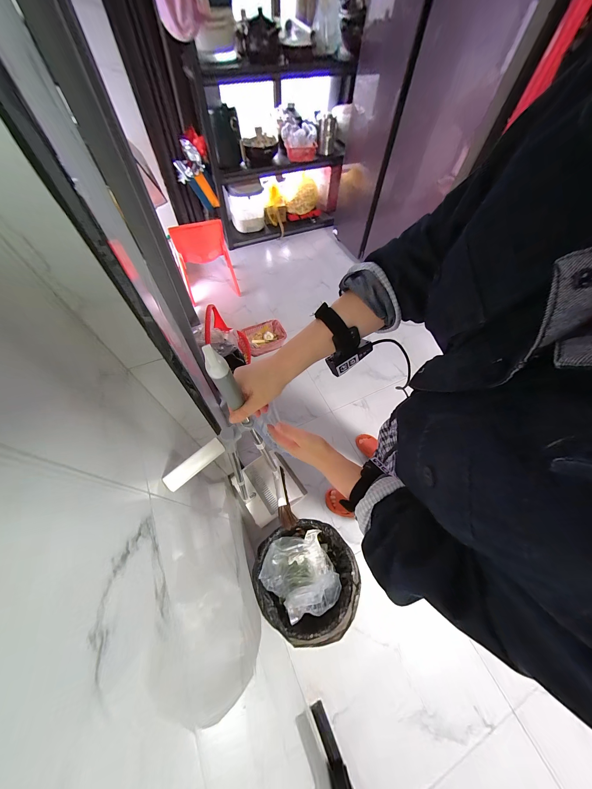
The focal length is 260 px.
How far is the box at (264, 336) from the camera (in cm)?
141.1
